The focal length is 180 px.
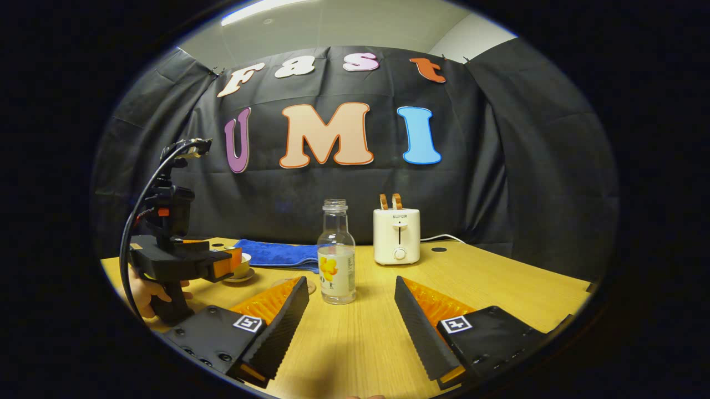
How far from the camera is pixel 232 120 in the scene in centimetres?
64.8

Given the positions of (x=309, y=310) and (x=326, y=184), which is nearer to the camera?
(x=309, y=310)

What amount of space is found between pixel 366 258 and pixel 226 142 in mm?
888

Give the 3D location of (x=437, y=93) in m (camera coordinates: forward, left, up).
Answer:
(0.687, -0.427, 0.658)

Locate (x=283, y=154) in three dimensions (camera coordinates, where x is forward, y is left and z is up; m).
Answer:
(0.685, 0.311, 0.239)

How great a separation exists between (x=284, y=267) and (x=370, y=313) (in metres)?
0.294

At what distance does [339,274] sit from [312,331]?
116 mm

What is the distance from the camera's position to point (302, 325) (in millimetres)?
194

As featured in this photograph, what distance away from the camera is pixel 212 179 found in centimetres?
63.1

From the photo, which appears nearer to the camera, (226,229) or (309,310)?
(309,310)

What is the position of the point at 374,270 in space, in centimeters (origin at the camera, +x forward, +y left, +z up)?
(44.5, -5.0, -20.4)

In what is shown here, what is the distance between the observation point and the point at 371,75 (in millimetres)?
694

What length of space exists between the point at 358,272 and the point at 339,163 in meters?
0.472

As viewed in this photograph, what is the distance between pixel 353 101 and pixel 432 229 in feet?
2.442

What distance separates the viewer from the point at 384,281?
14.47 inches

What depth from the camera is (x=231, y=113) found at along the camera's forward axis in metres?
0.660

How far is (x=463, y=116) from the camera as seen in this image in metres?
0.664

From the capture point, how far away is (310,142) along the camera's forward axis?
2.217ft

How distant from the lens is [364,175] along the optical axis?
69.0 cm

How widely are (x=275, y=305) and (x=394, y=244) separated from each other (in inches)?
15.61

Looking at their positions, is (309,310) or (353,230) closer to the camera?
(309,310)
